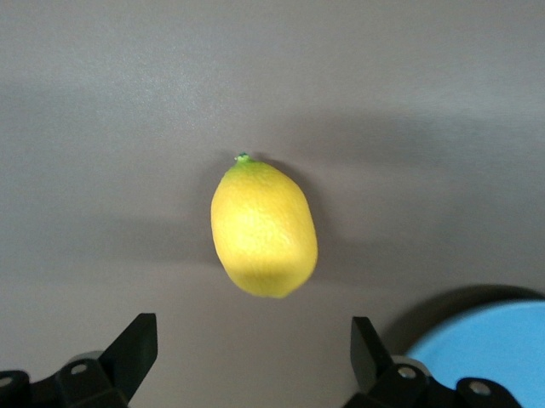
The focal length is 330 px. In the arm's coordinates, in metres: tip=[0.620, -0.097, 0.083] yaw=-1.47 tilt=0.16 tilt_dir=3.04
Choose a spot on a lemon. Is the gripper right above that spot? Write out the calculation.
Lemon: pixel (265, 230)
Going straight down, the gripper lands at: (259, 295)
Gap right in the image ≈ 0.004 m
Gap up in the image ≈ 0.044 m
Image right, in the arm's axes = (cos(yaw), sin(yaw)) = (cos(-1.47), sin(-1.47)) = (0.101, -0.995)
Image up, in the arm's axes = (-sin(yaw), cos(yaw)) = (0.995, 0.101)
Move = gap right × image right + gap up × image up = 0.004 × (0.101, -0.995) + 0.044 × (0.995, 0.101) = (0.044, 0.000) m
Target = tip + move = (0.620, -0.097) + (0.044, 0.000) = (0.664, -0.097) m
Distance to move = √(0.044² + 0.000²) = 0.044 m
Lined up (within 0.02 m)? 0.044 ≥ 0.02, so no
